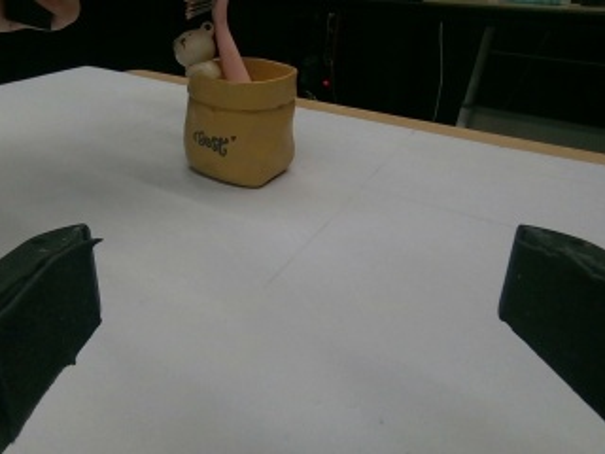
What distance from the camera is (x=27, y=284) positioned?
6.1 centimetres

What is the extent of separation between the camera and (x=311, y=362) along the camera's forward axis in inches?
6.74

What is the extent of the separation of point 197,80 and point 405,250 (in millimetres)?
172

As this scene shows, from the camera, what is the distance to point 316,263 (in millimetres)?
228

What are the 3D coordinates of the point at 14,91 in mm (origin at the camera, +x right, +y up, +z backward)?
(-352, 166, -468)

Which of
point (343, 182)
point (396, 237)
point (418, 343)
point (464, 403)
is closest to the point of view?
point (464, 403)

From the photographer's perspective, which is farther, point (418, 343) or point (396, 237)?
point (396, 237)

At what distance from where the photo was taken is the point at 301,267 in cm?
22.4

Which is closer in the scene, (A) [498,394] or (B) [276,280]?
(A) [498,394]

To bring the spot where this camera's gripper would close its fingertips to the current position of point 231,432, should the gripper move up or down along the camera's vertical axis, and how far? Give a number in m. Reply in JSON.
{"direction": "down", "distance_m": 0.066}

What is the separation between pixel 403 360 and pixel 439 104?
5.090ft

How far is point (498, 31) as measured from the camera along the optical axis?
4.661ft

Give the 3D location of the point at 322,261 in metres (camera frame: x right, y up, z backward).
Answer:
(0.010, -0.019, -0.229)

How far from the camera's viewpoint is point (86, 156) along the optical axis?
1.080ft

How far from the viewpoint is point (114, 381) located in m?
0.155

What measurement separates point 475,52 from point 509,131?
30.8cm

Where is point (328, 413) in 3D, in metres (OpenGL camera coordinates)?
(0.009, -0.069, -0.152)

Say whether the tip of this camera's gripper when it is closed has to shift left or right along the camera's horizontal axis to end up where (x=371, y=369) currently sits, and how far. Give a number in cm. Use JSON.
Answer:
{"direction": "right", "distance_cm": 3.0}

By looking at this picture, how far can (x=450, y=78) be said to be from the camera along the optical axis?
1.506 m

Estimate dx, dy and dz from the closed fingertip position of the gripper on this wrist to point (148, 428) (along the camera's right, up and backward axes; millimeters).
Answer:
(-53, -65, -28)

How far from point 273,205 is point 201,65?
4.13 inches

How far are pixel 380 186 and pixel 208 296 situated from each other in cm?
16.7

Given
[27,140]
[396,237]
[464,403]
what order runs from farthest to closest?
[27,140] > [396,237] > [464,403]

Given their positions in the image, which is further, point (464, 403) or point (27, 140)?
point (27, 140)

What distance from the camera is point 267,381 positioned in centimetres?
16.2

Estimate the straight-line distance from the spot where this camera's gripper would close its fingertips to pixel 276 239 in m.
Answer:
0.133

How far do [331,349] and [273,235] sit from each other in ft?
0.293
